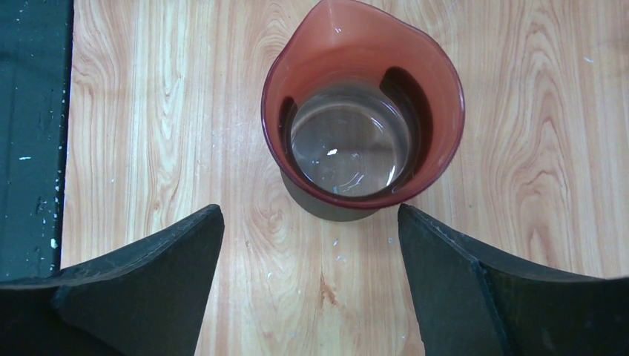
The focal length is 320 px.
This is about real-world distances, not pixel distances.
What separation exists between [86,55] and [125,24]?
0.135ft

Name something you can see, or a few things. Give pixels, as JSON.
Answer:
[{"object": "brown pot", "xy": [361, 111]}]

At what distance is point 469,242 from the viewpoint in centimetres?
9.8

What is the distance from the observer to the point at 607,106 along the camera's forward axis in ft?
0.782

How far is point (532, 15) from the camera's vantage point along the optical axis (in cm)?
24.8

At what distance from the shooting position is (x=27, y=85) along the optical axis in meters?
0.253

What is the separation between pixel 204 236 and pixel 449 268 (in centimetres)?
8.9

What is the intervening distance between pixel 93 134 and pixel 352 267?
0.743 ft

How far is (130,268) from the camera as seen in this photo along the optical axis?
79mm

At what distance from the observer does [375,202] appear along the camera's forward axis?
0.120m

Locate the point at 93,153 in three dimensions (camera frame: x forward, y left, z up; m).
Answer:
(0.248, 0.171, 0.018)

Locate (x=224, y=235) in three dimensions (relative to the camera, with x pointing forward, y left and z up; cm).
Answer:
(23.9, 6.5, -4.4)

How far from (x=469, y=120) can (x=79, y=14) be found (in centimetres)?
32.5

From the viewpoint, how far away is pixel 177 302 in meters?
0.100

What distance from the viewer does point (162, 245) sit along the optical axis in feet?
0.315
